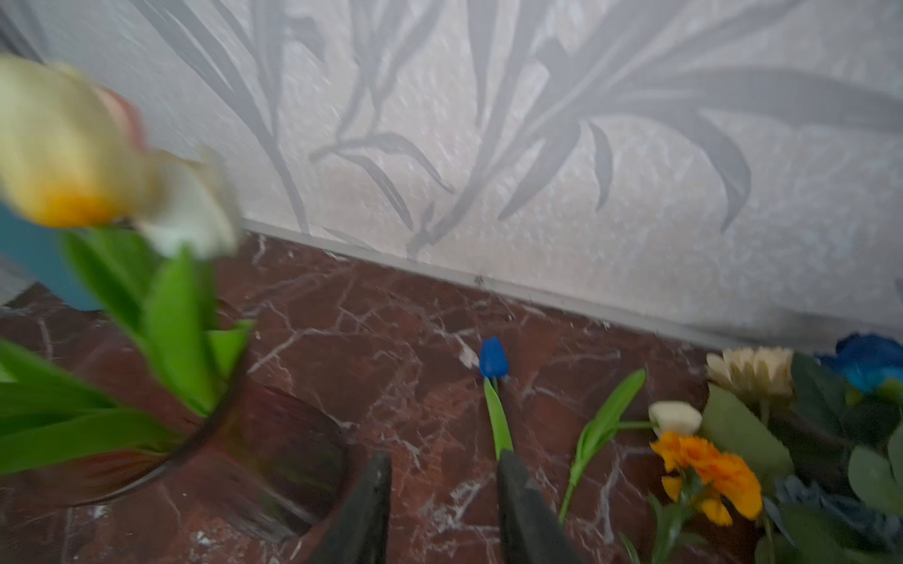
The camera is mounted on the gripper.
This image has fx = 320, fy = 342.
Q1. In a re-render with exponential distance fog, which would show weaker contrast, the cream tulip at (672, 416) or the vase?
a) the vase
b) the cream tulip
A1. b

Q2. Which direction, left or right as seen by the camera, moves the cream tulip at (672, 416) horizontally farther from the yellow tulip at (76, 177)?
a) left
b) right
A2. b

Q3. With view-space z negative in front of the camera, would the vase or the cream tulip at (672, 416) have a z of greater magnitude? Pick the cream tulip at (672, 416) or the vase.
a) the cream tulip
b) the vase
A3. a

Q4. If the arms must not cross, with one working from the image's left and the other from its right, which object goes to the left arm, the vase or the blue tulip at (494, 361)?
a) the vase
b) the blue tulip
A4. a

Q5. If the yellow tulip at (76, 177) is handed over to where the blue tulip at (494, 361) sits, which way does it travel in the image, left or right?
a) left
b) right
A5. b

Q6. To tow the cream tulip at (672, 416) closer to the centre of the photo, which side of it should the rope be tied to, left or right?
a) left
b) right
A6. a

